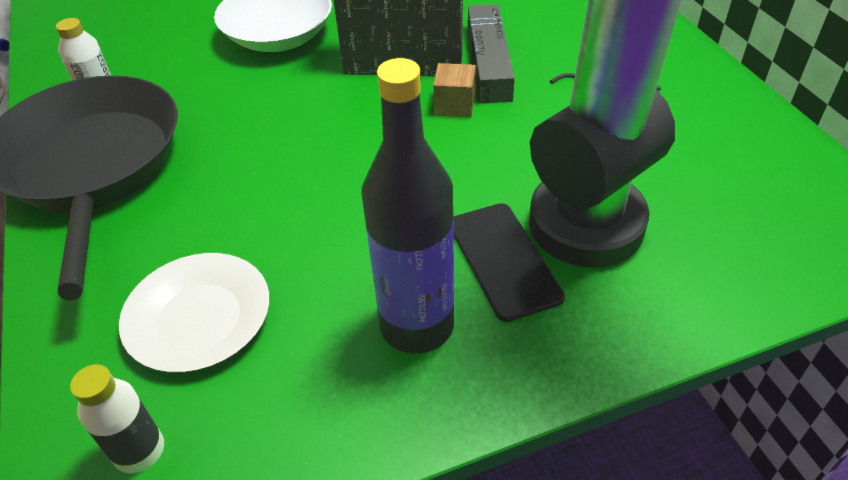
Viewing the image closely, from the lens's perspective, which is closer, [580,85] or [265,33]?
[580,85]

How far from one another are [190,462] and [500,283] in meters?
0.344

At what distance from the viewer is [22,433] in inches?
26.14

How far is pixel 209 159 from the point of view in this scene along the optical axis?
91.8 cm

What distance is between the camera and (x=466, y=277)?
771 millimetres

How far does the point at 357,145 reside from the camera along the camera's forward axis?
926 millimetres

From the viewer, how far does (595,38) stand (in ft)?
2.009

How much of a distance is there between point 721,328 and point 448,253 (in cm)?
29.7

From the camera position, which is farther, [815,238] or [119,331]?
[815,238]

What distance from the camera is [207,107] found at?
993mm

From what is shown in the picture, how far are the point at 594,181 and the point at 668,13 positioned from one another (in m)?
0.166

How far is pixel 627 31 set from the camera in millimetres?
588

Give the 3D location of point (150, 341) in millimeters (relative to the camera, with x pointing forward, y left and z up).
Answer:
(718, 272, -101)

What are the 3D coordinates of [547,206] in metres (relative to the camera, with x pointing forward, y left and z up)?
(0.790, -0.135, 0.037)

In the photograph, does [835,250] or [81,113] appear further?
[81,113]

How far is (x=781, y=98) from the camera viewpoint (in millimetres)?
961

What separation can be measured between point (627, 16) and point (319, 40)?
24.55 inches

